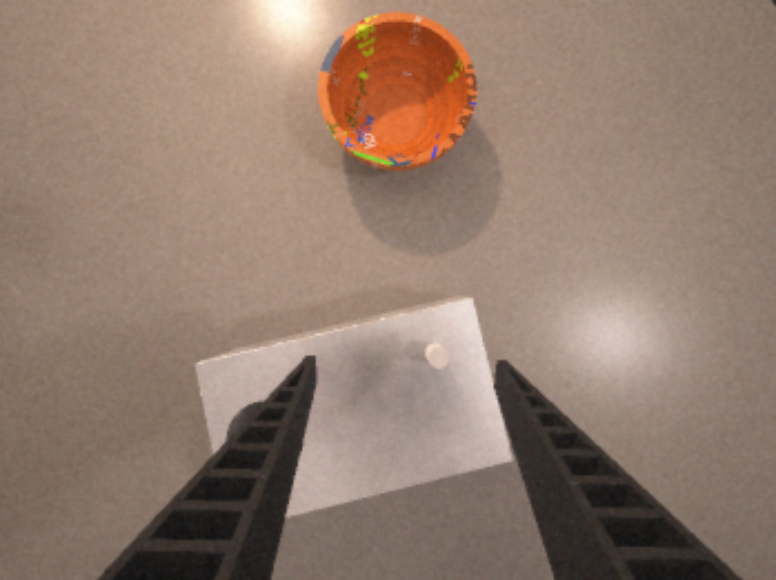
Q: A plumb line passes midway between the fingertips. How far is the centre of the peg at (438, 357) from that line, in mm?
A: Approx. 16 mm.
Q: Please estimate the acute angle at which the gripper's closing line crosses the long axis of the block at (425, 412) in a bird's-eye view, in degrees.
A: Approx. 15 degrees.
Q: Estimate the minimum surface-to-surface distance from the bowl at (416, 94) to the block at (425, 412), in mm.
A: Approx. 72 mm.
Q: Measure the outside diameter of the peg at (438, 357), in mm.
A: Approx. 9 mm.
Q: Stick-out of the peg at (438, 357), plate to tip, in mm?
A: Approx. 15 mm.
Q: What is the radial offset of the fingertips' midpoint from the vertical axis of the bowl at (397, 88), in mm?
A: Approx. 134 mm.
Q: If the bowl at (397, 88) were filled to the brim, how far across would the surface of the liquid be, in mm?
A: Approx. 74 mm.
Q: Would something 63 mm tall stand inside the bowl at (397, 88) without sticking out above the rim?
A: Nope.
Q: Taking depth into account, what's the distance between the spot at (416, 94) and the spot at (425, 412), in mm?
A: Approx. 182 mm.
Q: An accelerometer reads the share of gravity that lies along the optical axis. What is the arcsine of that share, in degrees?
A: Approx. 89 degrees.
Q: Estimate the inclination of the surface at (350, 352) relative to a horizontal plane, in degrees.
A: Approx. 0 degrees.
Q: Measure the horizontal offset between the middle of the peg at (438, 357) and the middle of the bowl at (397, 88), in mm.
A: Approx. 136 mm.
